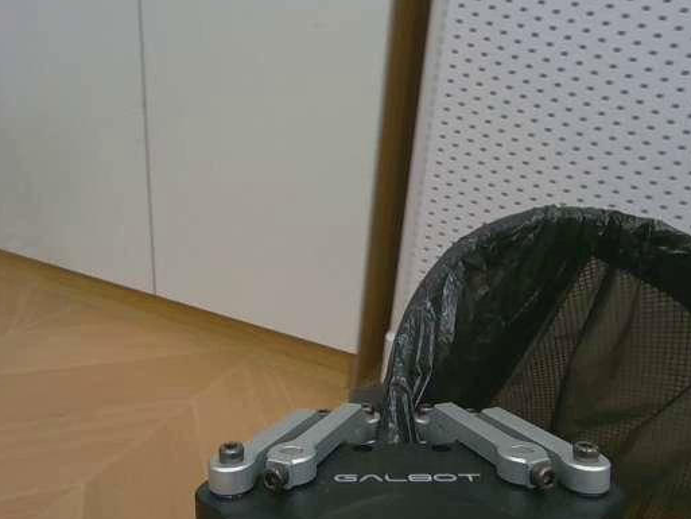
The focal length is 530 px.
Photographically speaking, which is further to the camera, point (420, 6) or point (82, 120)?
point (82, 120)

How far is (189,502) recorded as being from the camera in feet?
2.142

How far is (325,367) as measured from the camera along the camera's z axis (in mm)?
925

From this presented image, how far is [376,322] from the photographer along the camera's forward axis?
84.3cm

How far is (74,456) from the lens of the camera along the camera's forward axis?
0.711m

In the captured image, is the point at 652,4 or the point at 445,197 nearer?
the point at 652,4

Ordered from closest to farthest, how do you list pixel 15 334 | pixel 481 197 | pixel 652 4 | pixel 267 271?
pixel 652 4, pixel 481 197, pixel 267 271, pixel 15 334

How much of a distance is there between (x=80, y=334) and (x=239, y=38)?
61.6 centimetres

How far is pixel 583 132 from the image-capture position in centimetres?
58.3

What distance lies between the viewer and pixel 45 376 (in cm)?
86.9

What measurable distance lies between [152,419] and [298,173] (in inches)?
16.70

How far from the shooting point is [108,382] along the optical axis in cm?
87.0

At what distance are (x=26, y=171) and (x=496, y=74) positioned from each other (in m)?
0.860

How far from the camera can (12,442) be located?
0.728 m

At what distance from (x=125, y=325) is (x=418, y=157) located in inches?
26.54

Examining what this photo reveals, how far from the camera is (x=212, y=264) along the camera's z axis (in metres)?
0.906

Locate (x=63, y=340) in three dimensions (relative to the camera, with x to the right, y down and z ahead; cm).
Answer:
(-50.9, 14.7, 97.0)

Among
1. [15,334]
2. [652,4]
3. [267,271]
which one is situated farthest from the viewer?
[15,334]

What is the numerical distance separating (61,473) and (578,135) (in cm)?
75.6

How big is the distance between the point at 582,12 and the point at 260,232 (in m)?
0.524

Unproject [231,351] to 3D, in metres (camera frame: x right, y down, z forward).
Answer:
(-0.209, 0.169, 0.977)

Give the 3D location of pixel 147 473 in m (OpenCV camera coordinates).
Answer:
(-0.259, 0.281, 0.691)

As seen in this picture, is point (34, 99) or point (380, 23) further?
point (34, 99)
